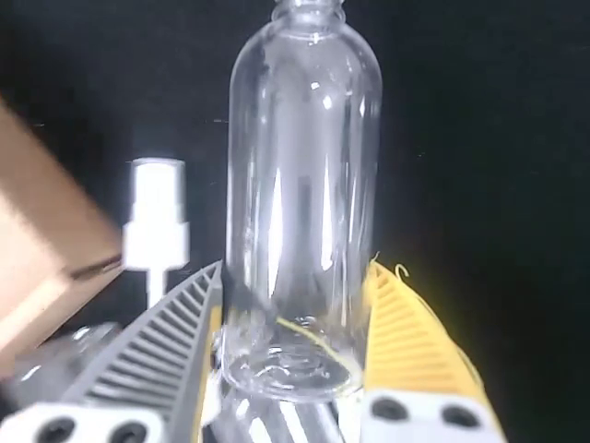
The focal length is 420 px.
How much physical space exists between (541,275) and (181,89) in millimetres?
165

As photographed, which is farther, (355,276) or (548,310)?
(548,310)

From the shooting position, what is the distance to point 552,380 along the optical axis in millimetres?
170

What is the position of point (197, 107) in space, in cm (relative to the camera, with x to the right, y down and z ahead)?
(-3.7, -4.5, 17.7)

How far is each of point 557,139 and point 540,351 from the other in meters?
0.08

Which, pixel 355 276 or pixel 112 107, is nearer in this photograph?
pixel 355 276

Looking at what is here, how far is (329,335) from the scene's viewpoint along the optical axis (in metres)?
0.11

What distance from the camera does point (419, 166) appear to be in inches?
6.65

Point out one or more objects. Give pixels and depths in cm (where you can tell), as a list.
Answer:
- open bottle [304,165]: 11.0 cm
- box [37,250]

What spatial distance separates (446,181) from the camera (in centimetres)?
16.8

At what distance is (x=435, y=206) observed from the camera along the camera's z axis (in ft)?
0.56

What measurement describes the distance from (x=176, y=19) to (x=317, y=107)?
100mm

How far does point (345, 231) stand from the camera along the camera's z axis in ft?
0.37

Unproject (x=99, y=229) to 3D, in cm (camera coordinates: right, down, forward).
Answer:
(-7.7, 0.6, 17.5)

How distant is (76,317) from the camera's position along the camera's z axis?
190mm

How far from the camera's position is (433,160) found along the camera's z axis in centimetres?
16.8

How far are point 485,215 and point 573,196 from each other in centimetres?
3.3
